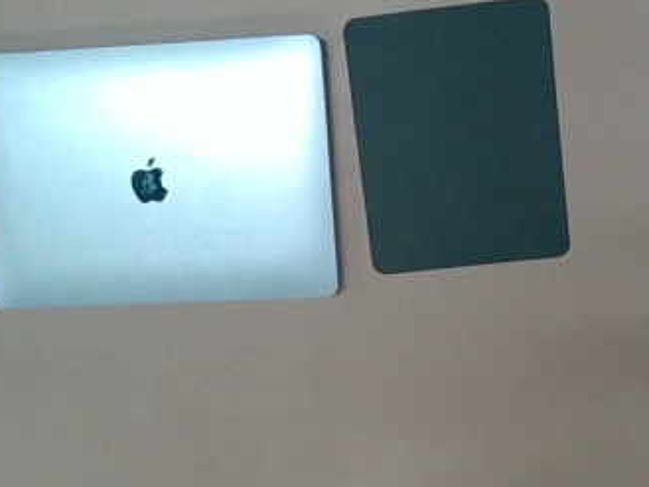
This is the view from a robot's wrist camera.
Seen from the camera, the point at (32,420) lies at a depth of 72.2 centimeters.
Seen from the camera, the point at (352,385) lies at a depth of 65.9 centimeters.
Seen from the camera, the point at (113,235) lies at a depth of 67.6 centimeters.
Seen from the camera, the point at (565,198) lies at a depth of 60.1 centimeters.
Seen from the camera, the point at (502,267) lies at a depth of 61.9 centimeters.
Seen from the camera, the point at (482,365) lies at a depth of 63.4 centimeters.
